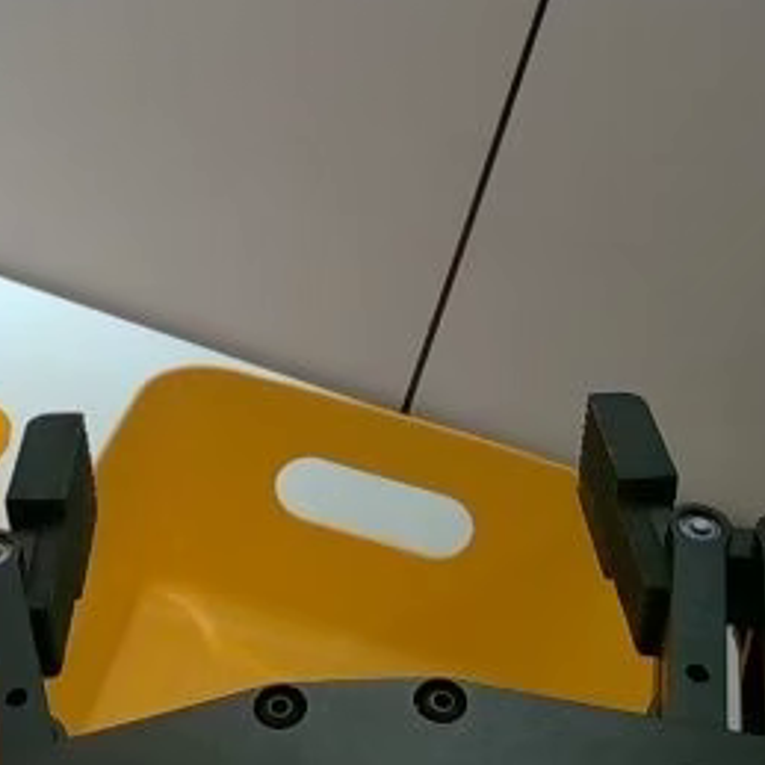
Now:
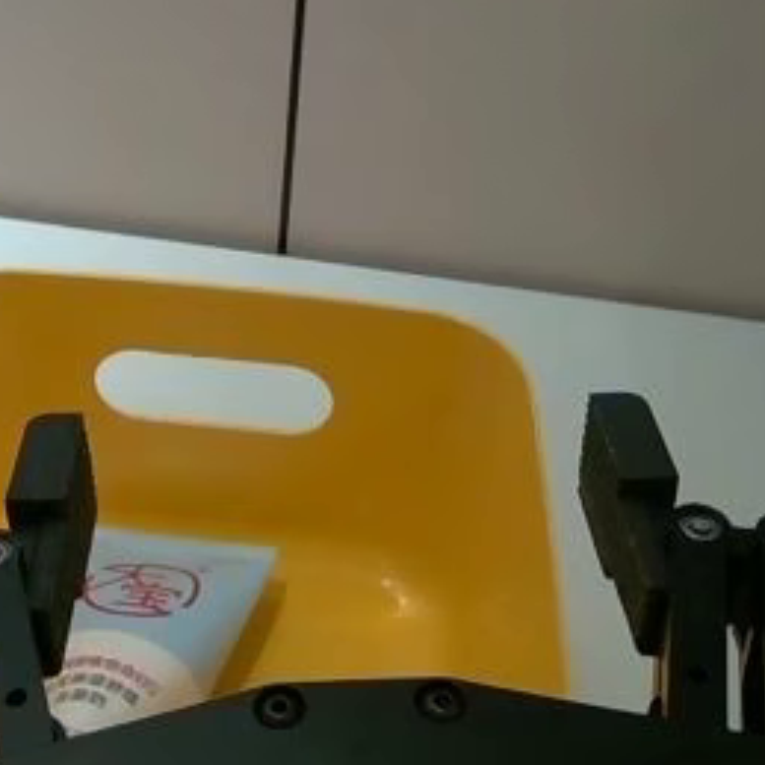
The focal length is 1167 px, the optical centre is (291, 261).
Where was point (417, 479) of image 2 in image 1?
[528, 606]
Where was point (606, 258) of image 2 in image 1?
[685, 474]
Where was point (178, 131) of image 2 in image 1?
[345, 292]
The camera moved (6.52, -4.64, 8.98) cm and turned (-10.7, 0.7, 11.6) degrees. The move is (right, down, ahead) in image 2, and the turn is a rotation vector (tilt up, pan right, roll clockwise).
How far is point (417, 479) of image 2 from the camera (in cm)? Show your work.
Same point in image 1: (528, 606)
Lens distortion: small
With the camera's turn undone = (528, 606) rotated by (10.7, -0.7, -11.6) degrees = (547, 329)
Disparity in y = 329 - 479 = -150 px
Pixels from centre = 329 - 261 = 68 px
Depth = (focal length * move down - pixels from centre * move ahead) / disparity = (1167 * (-4.64) - 68 * 8.98) / (-150) = (-5414.88 - 610.64) / (-150) = -6025.52 / (-150) = 40.2 cm
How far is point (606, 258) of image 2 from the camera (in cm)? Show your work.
Same point in image 1: (685, 474)
Lens distortion: small
With the camera's turn undone = (685, 474) rotated by (10.7, -0.7, -11.6) degrees = (678, 174)
Disparity in y = 174 - 258 = -84 px
Pixels from centre = 174 - 261 = -87 px
Depth = (focal length * move down - pixels from centre * move ahead) / disparity = (1167 * (-4.64) - (-87) * 8.98) / (-84) = (-5414.88 - (-781.26)) / (-84) = -4633.62 / (-84) = 55.2 cm
